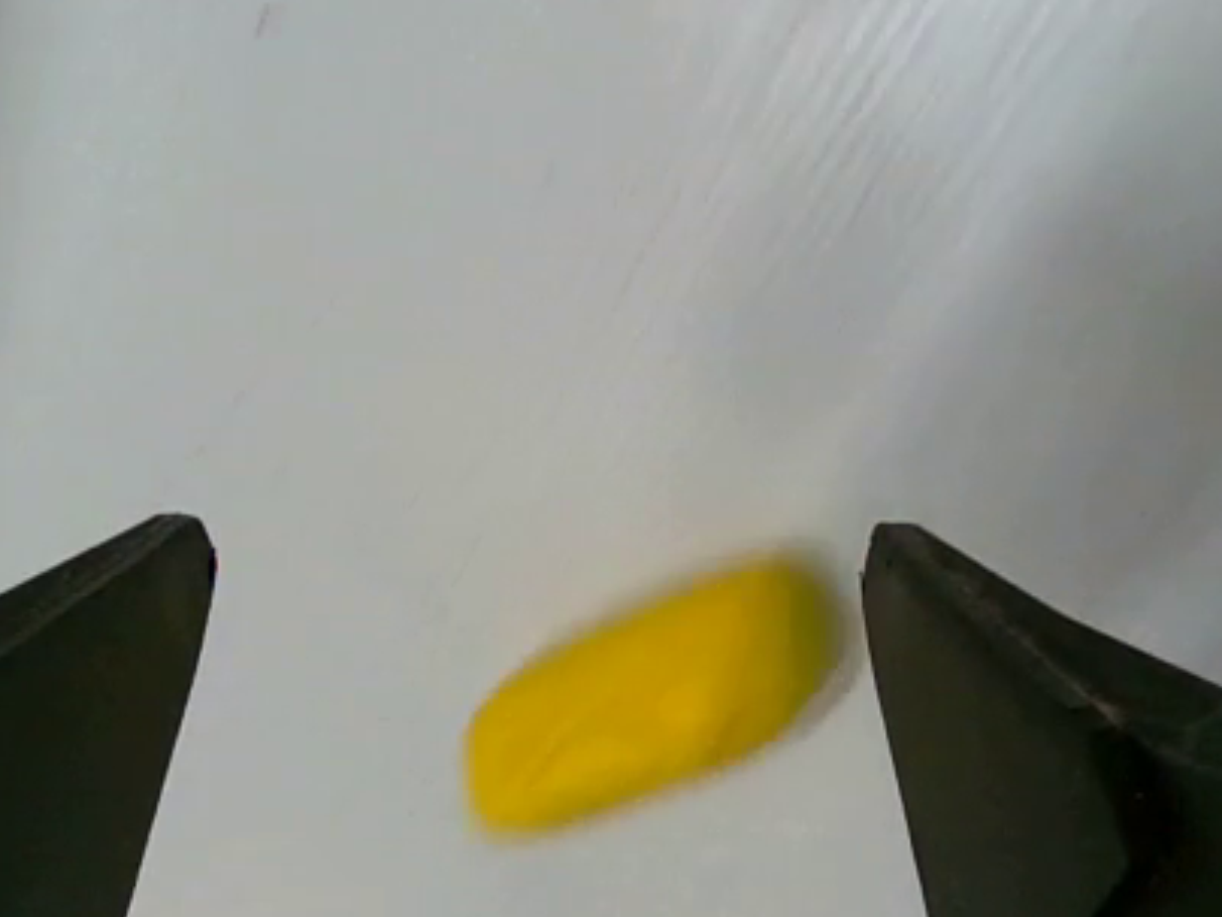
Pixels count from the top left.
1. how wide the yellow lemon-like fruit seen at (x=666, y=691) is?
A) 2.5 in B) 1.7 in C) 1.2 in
B
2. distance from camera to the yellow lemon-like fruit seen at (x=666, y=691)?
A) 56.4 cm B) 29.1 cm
B
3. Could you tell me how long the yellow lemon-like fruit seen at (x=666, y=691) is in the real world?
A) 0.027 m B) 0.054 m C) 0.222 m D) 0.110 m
D
